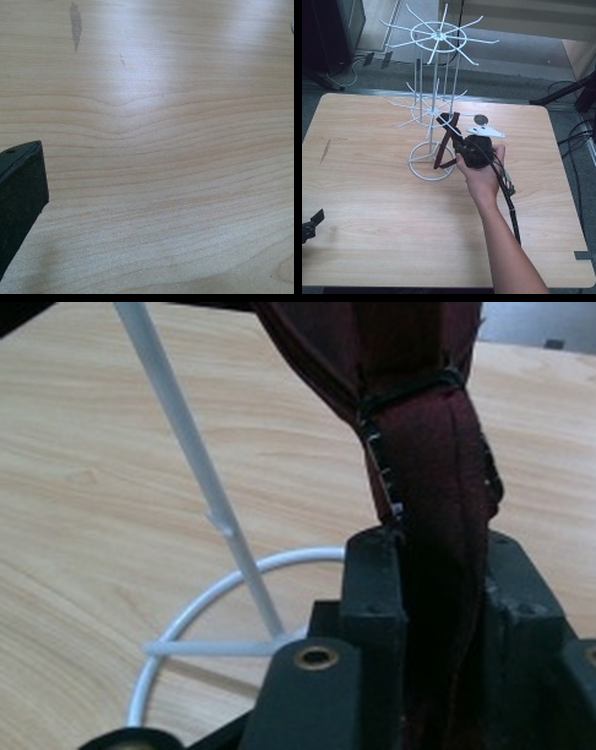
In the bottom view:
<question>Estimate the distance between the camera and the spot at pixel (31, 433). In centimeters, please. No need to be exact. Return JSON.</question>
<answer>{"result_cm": 39}</answer>
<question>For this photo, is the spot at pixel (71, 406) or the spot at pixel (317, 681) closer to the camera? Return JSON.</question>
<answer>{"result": "spot at pixel (317, 681)"}</answer>
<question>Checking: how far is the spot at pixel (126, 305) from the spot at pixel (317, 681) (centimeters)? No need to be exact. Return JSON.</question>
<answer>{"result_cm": 8}</answer>
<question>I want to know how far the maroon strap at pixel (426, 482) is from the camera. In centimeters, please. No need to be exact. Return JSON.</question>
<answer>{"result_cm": 8}</answer>
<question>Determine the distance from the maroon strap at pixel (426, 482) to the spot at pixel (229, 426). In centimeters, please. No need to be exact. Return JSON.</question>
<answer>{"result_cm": 27}</answer>
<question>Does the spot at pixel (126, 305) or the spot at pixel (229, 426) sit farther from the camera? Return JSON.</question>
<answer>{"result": "spot at pixel (229, 426)"}</answer>
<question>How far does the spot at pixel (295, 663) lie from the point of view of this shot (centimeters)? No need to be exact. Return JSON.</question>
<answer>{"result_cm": 7}</answer>
